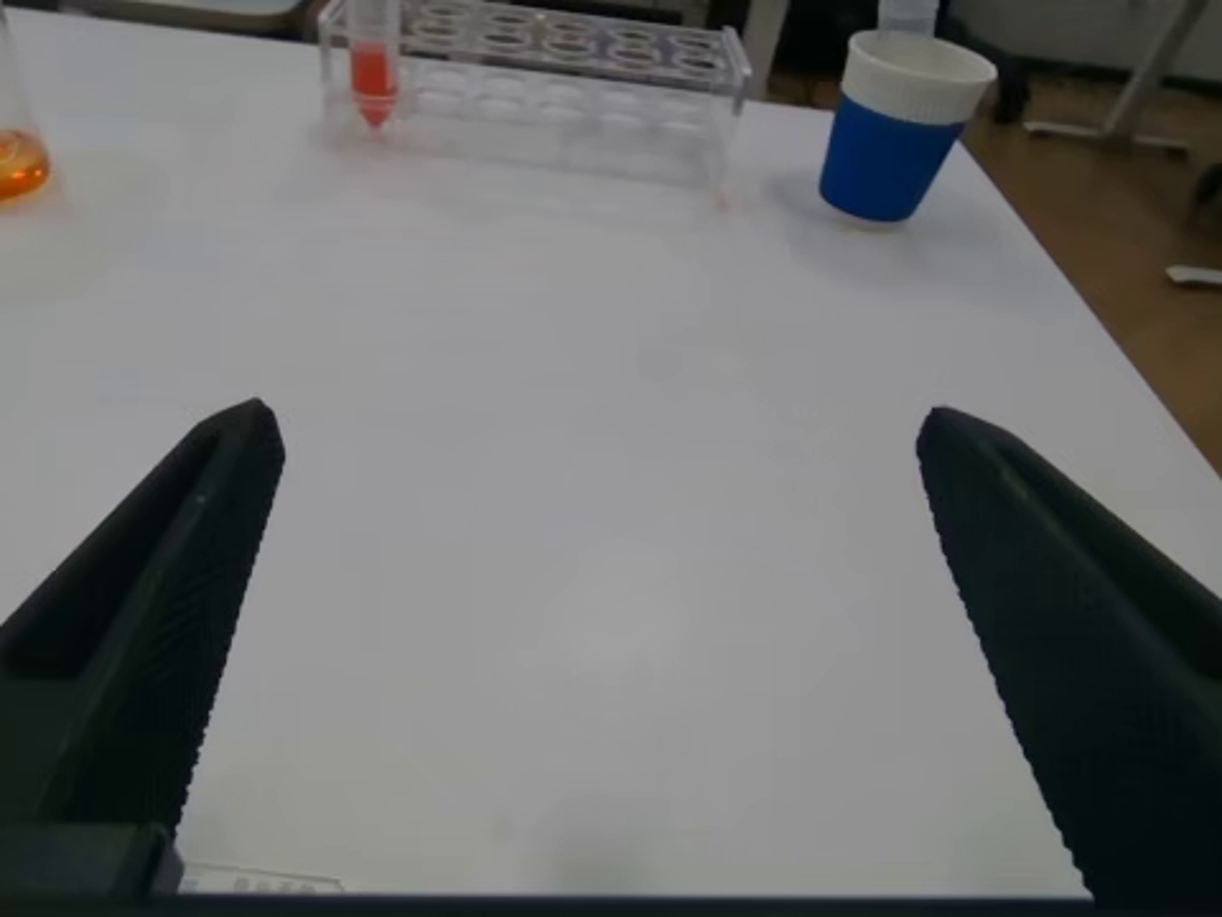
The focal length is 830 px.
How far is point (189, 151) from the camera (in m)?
0.48
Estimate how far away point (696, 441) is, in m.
0.34
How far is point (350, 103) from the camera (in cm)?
49.8
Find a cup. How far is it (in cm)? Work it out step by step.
Location: (915, 85)
Edge pixels: (835, 115), (954, 141)
Apparent span = √((954 − 835)² + (141 − 115)²) = 122 px
Real span ≈ 6.5 cm
Distance = focal length × real span ÷ apparent span = 830 × 6.5 ÷ 122 = 44.2 cm
